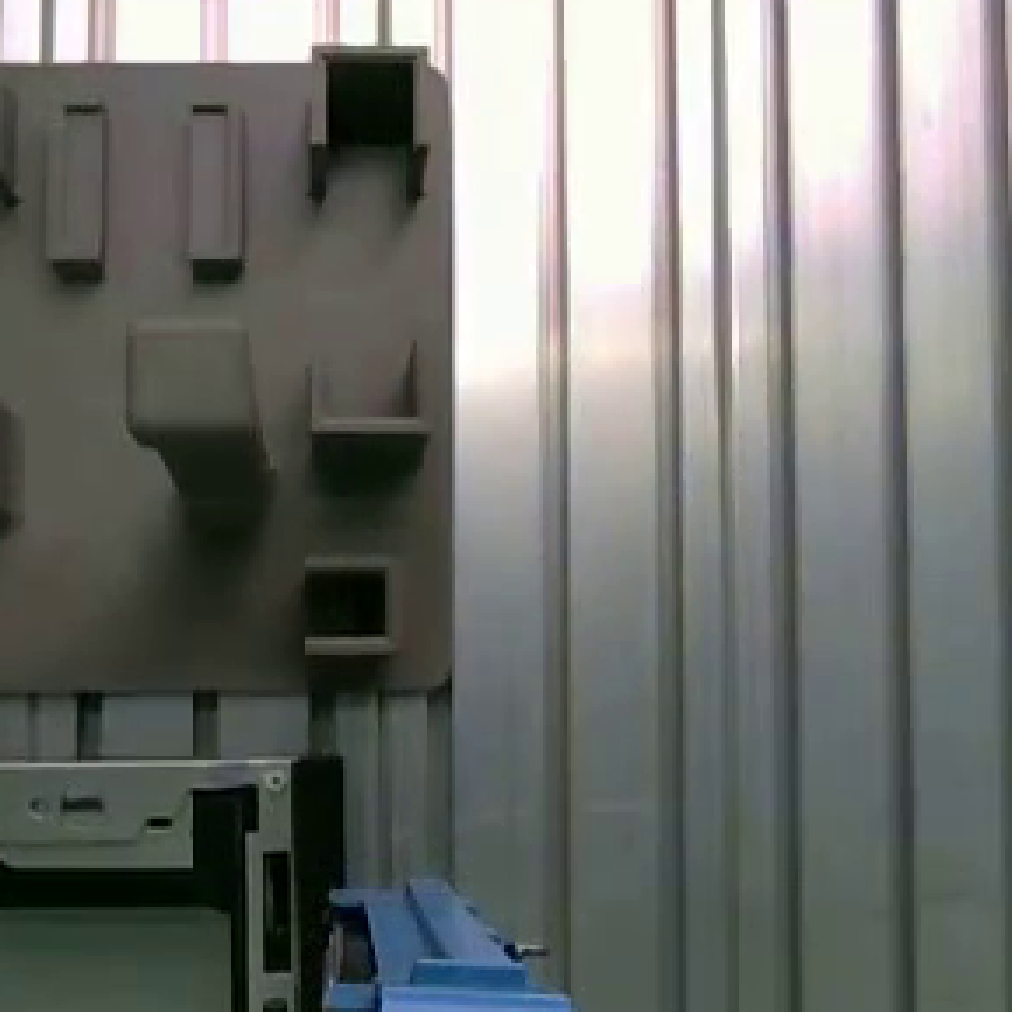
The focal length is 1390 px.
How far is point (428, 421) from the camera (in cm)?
43.2
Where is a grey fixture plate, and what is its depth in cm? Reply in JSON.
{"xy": [169, 397], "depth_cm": 33.0}
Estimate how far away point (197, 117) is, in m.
0.47
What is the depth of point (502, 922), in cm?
47.0
